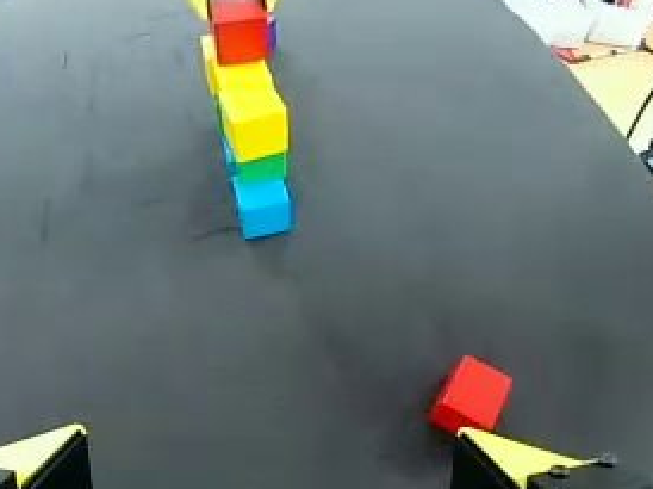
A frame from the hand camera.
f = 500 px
I'm about to grab the yellow cube at pixel (x=253, y=110). How wide is it?
Answer:
A gripper closing on the yellow cube at pixel (x=253, y=110) needs an opening of about 33 mm.
The red cube at pixel (x=475, y=394) — depth?
Answer:
The distance from the camera to the red cube at pixel (x=475, y=394) is 229 mm.
Which of the blue cube at pixel (x=263, y=203) or the yellow cube at pixel (x=253, y=110) is the shorter distance from the camera?
Answer:
Comparing the blue cube at pixel (x=263, y=203) and the yellow cube at pixel (x=253, y=110), the smaller distance from the camera belongs to the yellow cube.
